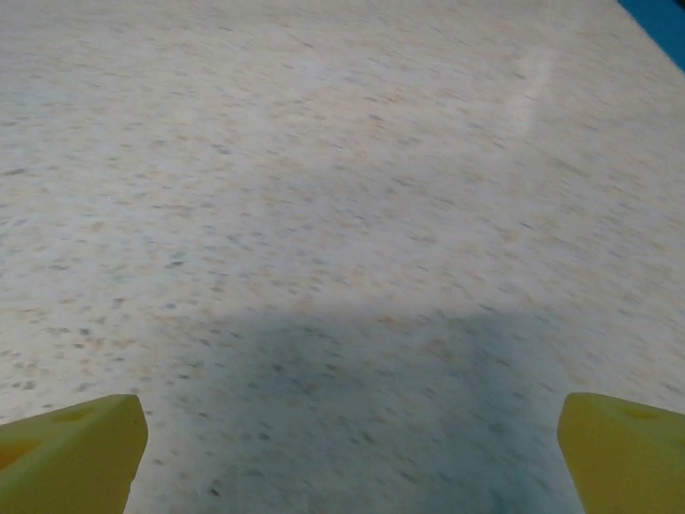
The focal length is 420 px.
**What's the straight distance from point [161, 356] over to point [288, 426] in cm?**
5.6 centimeters

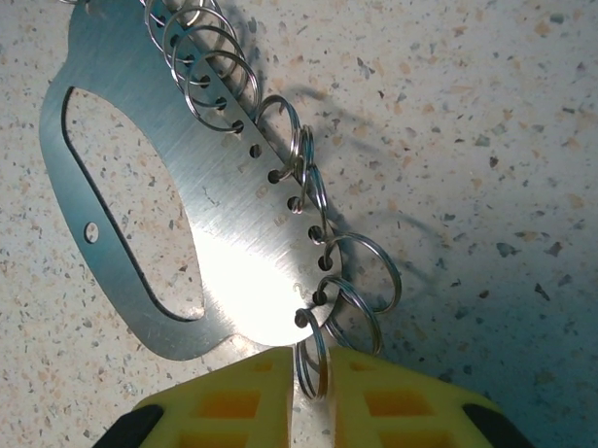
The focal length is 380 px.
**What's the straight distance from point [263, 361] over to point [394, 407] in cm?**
2.8 centimeters

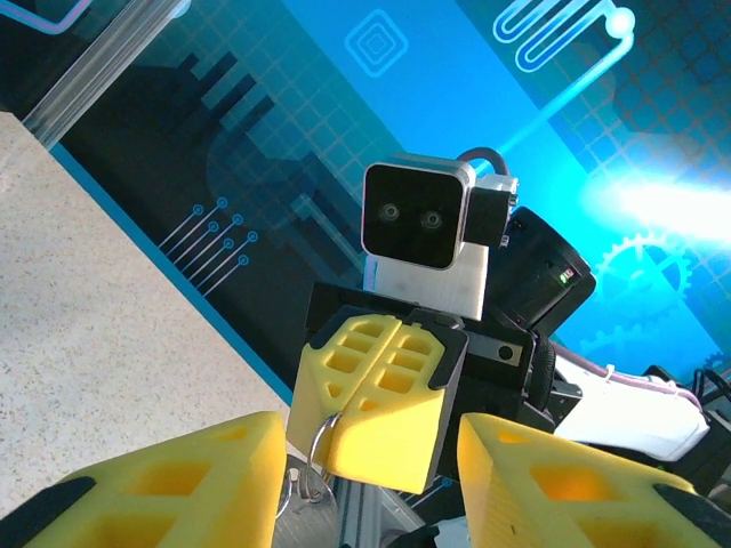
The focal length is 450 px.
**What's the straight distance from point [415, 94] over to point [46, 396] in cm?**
59.4 centimeters

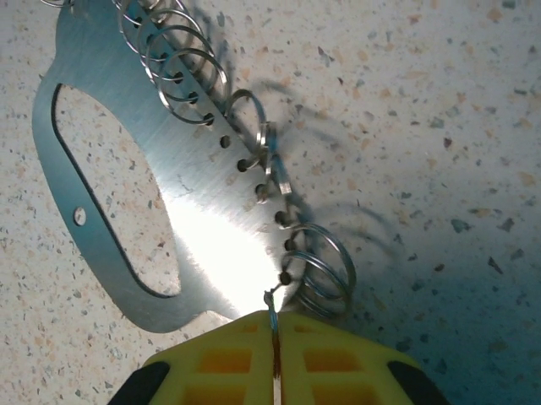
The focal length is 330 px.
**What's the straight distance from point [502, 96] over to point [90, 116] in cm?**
14.1 centimeters

